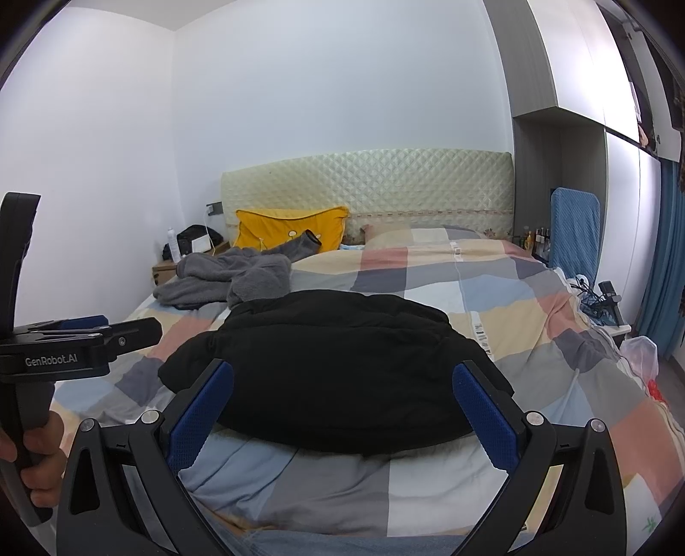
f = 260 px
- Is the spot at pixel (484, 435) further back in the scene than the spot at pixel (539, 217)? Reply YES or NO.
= NO.
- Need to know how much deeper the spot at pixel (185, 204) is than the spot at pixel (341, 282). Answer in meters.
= 0.73
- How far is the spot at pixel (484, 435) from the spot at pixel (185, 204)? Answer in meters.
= 2.11
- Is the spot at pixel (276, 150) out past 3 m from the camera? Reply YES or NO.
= NO.
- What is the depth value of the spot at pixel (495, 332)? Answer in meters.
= 0.58
